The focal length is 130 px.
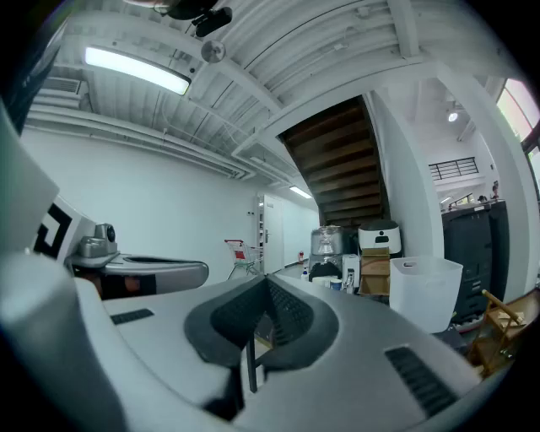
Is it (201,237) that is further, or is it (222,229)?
(222,229)

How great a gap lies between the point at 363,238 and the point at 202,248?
7.945 feet

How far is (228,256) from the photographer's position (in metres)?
2.33

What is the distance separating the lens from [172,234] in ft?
5.50

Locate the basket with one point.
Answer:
(425,291)

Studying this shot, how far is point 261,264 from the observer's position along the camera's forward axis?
284.8 cm

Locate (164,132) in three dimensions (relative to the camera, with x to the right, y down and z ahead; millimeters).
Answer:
(-1398, -1072, 1241)

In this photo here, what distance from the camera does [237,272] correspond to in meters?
2.40

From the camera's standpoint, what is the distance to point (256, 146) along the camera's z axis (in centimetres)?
217.6

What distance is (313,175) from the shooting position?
217.1cm

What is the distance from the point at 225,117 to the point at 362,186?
2.50 metres

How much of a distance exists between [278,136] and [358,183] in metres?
1.51

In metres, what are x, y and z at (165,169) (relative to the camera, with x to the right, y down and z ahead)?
(-1.679, -0.717, 1.681)

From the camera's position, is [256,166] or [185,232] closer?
[185,232]

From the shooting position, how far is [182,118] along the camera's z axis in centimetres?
140.1

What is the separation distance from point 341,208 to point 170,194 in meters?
3.12

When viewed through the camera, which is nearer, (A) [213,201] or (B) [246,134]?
(B) [246,134]

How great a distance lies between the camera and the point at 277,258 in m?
3.28
